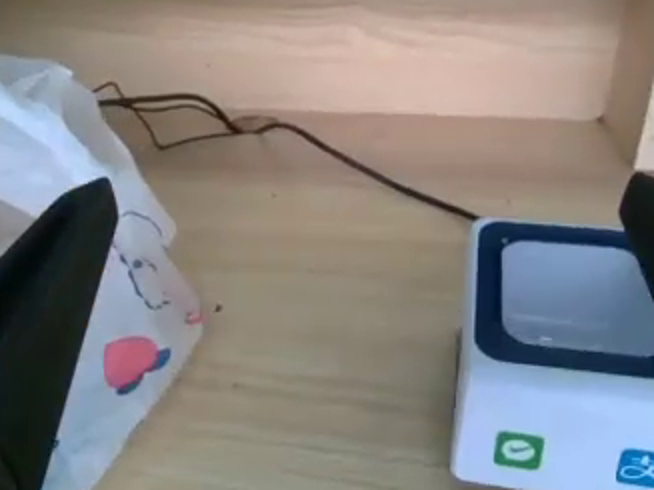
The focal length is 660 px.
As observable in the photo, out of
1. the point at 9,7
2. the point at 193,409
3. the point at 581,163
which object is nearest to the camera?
the point at 193,409

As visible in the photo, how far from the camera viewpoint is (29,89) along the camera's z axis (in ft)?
1.250

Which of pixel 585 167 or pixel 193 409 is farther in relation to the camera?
pixel 585 167

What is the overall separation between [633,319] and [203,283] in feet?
0.797

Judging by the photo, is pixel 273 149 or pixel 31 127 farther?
pixel 273 149

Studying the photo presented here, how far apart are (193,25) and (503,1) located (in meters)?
0.282

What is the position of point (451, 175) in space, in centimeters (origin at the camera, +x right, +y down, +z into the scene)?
(9.6, -5.5, 50.6)

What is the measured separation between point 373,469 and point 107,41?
51.0 centimetres

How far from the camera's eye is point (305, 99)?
0.624 m

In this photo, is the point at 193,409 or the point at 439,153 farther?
the point at 439,153

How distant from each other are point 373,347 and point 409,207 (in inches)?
5.97

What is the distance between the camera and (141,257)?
1.101 feet

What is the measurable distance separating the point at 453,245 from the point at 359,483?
0.633 feet

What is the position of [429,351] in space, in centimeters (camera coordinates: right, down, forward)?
(5.3, 5.5, 33.9)

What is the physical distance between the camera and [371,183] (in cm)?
50.0

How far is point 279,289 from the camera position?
15.36 inches

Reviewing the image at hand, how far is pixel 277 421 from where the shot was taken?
303mm

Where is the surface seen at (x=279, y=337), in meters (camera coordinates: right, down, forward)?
(-0.026, 0.050, 0.353)

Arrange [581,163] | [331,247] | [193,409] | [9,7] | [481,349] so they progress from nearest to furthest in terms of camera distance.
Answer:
[481,349] → [193,409] → [331,247] → [581,163] → [9,7]

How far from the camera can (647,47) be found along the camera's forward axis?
480 millimetres

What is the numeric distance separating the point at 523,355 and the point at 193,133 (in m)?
0.430

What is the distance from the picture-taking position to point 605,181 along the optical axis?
1.593 ft

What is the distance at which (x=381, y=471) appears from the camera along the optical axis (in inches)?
10.91
